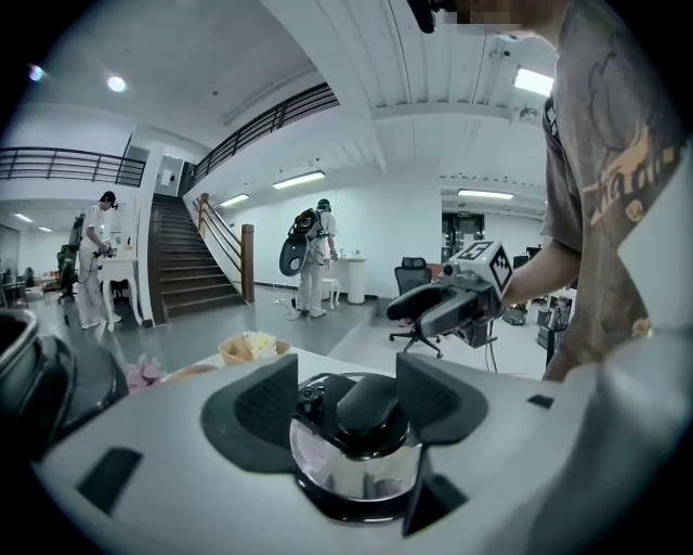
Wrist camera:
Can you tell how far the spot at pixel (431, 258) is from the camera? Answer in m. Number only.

2.63

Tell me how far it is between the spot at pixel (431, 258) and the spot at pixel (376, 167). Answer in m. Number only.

1.99

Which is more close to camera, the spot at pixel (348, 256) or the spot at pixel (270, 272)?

spot at pixel (348, 256)

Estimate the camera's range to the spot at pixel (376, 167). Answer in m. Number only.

2.75

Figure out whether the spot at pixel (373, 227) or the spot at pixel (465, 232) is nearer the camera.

spot at pixel (373, 227)

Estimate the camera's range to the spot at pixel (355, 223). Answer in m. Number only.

3.01

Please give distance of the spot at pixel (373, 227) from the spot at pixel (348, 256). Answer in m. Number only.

0.71

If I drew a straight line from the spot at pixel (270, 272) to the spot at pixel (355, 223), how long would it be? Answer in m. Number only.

2.46

